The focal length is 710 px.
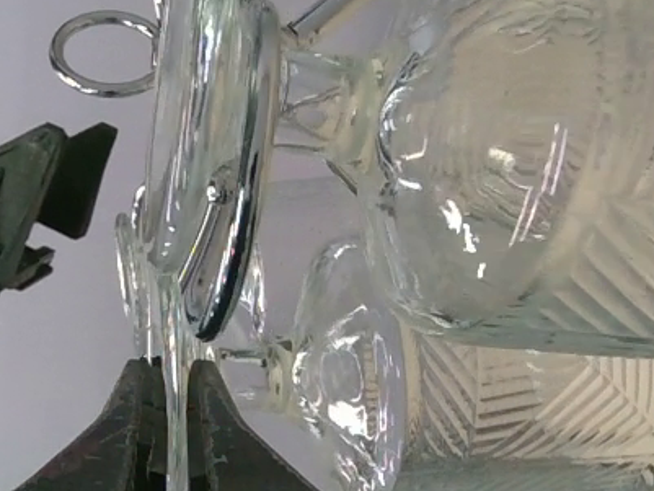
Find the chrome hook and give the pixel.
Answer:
(238, 204)

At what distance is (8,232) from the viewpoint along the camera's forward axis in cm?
33.7

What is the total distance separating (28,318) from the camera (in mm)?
758

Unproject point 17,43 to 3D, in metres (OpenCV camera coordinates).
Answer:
(-0.358, -0.237, 0.777)

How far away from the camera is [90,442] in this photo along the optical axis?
0.09 meters

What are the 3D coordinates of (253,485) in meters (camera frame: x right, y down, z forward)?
(-0.009, 0.028, 0.080)

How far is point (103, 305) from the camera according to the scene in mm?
787

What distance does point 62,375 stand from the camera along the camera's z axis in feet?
2.51

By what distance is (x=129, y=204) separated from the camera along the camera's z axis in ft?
2.64

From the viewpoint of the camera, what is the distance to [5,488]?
736mm

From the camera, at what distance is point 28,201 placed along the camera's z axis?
336 mm

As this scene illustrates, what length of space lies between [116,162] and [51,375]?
10.23 inches
